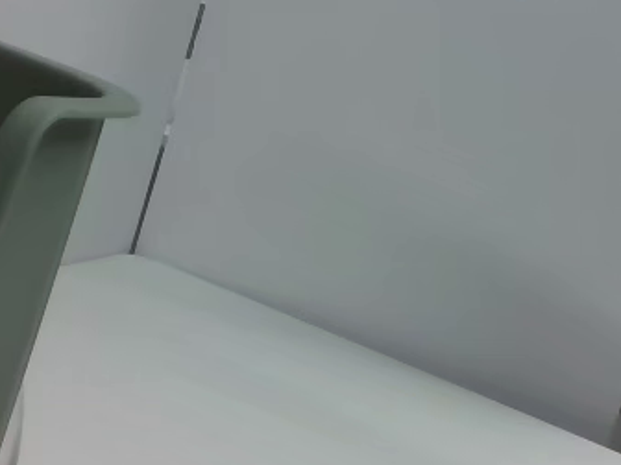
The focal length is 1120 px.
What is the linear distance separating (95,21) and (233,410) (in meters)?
0.274

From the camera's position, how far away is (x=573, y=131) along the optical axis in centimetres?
79.3

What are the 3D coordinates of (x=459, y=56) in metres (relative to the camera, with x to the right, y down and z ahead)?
(0.106, -0.126, 0.807)

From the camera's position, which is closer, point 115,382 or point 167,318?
point 115,382

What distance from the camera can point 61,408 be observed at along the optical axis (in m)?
0.547

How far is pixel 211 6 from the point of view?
0.851m

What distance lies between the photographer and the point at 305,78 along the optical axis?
837 mm

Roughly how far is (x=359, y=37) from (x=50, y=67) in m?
0.542

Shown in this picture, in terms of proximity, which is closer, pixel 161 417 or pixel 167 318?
pixel 161 417

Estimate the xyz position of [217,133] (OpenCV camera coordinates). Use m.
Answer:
(-0.072, -0.076, 0.859)

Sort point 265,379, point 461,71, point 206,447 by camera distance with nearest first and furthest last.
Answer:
point 206,447, point 265,379, point 461,71

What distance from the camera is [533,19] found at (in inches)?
31.20

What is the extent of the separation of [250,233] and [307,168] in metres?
0.067

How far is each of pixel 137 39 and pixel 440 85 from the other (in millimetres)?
218

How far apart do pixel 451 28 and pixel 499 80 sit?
0.051m

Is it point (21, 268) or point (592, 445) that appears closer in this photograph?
point (21, 268)

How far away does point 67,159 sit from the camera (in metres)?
0.255

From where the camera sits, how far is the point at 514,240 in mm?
810

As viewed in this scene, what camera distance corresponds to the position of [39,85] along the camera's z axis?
11.91 inches

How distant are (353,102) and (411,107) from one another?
0.043m

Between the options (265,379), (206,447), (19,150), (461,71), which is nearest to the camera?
(19,150)

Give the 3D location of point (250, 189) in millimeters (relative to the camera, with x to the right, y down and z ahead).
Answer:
(-46, -33, 856)

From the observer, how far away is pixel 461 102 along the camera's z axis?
2.658ft
